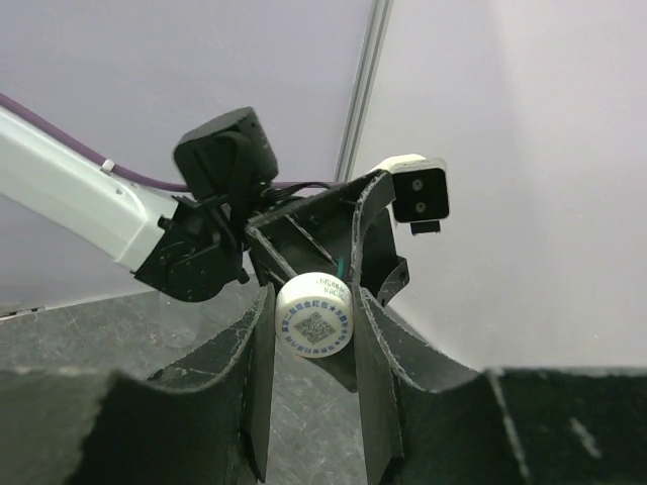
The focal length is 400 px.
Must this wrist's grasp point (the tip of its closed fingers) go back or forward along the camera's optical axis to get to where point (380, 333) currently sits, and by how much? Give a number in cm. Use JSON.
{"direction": "back", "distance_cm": 5.1}

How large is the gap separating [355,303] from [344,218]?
122mm

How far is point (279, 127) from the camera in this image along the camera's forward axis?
83.0 centimetres

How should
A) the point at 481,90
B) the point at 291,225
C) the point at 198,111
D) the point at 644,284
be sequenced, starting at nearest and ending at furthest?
the point at 291,225 → the point at 644,284 → the point at 481,90 → the point at 198,111

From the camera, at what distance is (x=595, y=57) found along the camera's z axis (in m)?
0.53

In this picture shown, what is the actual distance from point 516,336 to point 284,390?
0.40 meters

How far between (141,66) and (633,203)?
2.471 ft

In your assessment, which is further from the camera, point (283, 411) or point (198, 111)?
point (198, 111)

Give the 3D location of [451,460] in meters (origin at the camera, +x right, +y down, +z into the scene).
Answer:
(0.015, 0.025, 0.044)

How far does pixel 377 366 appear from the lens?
0.259 ft

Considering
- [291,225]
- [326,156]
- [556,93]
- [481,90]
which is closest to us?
[291,225]

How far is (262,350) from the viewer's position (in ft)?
0.29

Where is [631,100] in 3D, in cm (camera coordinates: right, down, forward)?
(39.8, -18.4, 50.2)

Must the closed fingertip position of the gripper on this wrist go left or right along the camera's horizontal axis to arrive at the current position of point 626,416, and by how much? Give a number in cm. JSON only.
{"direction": "right", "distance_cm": 2.7}

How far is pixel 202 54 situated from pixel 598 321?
757 mm

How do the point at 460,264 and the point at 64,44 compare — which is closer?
the point at 64,44

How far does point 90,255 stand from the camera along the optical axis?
0.74m

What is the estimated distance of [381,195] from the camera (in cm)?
25.9

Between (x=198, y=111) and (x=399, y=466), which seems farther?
(x=198, y=111)

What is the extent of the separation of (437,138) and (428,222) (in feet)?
1.66

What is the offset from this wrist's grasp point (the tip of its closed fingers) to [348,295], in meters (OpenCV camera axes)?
(0.011, -0.002, -0.008)

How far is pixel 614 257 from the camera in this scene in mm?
537

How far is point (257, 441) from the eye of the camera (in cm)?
7.9

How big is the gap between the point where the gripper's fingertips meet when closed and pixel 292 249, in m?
0.08

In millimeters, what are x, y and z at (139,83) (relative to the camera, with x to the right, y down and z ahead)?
(-303, -265, 649)

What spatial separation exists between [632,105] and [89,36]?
0.76 meters

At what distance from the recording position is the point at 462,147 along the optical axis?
2.329 ft
